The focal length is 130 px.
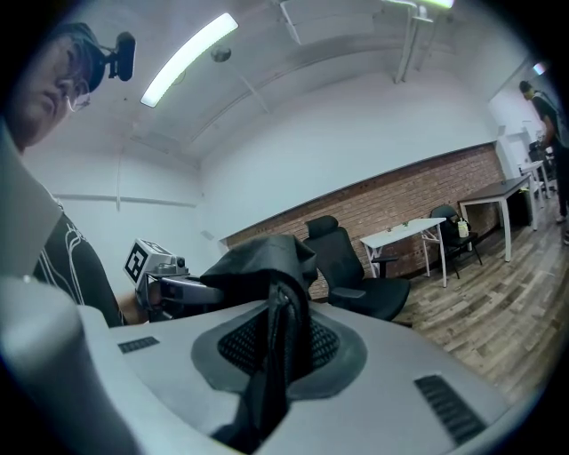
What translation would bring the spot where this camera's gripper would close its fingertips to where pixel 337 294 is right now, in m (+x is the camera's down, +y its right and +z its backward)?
(0.336, 0.324, -0.641)

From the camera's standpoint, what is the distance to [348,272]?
108.8 cm

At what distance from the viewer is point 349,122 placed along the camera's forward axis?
1.377 metres

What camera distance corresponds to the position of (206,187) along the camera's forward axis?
85.31 inches

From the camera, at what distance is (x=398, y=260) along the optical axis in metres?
1.395

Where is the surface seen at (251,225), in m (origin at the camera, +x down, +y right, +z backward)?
(-0.082, -0.493, -1.900)

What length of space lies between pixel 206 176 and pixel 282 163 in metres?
1.472

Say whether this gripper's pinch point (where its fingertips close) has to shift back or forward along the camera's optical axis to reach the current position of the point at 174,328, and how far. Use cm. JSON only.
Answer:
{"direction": "back", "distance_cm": 6.1}

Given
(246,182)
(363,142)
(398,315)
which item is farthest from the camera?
(246,182)

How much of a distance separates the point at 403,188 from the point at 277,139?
5.934 feet

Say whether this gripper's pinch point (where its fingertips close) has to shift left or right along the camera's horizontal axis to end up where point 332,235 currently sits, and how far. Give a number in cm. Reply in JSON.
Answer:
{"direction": "right", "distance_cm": 44.6}

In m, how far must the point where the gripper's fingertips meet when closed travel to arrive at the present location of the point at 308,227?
1.033

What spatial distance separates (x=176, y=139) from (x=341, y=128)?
8.147 ft

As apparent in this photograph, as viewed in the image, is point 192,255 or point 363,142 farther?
point 192,255

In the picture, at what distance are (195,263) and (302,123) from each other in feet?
8.082

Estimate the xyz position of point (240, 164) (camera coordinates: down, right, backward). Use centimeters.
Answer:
(-103.0, -69.8, -191.1)

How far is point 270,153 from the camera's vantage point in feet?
5.730

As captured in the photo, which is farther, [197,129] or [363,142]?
[197,129]

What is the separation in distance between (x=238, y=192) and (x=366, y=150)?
6.051ft

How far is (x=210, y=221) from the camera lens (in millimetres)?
2155

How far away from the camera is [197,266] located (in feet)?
5.510

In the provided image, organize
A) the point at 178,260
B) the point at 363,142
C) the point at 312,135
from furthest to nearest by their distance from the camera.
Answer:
the point at 312,135
the point at 363,142
the point at 178,260

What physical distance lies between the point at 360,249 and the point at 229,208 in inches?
77.40

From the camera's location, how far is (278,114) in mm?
1663

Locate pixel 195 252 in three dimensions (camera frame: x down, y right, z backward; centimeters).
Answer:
(31.5, -130.1, -171.7)

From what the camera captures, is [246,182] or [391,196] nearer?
[391,196]

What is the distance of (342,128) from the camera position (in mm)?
1416
